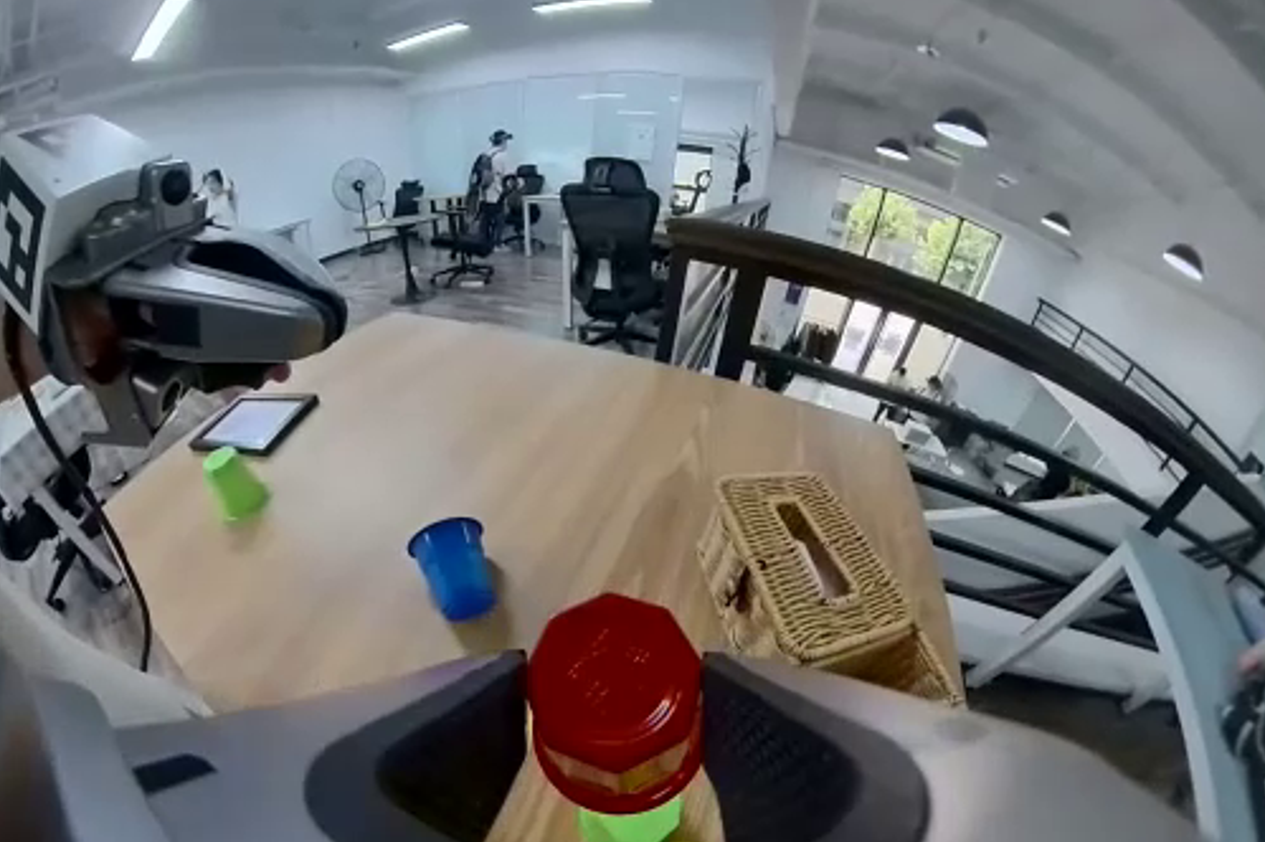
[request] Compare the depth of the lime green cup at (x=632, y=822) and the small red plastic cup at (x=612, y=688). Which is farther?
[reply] lime green cup
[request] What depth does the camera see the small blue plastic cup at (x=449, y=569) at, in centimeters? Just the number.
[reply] 31.4
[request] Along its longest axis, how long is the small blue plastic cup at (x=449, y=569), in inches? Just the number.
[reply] 3.7
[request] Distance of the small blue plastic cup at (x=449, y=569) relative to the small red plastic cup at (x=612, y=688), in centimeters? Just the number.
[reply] 26.4
